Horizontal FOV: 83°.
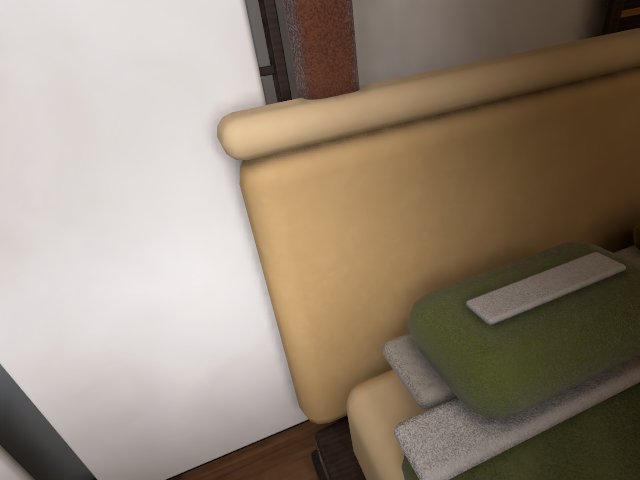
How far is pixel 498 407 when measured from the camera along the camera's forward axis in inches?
30.96

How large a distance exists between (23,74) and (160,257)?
1.588 ft

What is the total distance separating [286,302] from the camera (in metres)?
1.051

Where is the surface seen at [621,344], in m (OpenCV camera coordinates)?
(0.698, 0.242, 0.840)

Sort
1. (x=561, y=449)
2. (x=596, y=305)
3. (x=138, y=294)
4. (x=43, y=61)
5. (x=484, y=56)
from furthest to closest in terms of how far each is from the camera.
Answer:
(x=484, y=56), (x=138, y=294), (x=596, y=305), (x=561, y=449), (x=43, y=61)

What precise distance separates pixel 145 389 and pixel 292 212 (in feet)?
2.512

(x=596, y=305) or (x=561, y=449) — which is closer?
(x=561, y=449)

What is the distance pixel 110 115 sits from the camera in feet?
2.637

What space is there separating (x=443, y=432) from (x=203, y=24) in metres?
1.057

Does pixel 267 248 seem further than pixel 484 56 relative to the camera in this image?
No

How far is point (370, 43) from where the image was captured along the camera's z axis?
1111 millimetres

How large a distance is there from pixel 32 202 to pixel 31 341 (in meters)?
0.395

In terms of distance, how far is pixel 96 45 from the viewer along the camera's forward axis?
2.439 feet

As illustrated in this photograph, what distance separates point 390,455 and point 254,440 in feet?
2.291

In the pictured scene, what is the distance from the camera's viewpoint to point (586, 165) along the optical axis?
1.200 m

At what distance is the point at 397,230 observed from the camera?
1.050m

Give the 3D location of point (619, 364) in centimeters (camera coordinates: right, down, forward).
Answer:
(73.0, 30.4, 88.6)

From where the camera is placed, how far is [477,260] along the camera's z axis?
1.221m

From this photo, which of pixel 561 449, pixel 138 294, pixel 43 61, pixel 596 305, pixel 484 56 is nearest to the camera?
pixel 43 61

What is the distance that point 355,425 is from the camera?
107.4cm

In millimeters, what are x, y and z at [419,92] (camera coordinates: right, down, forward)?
(245, -363, 894)

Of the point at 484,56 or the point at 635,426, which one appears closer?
the point at 635,426

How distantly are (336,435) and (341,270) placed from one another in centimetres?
70.9
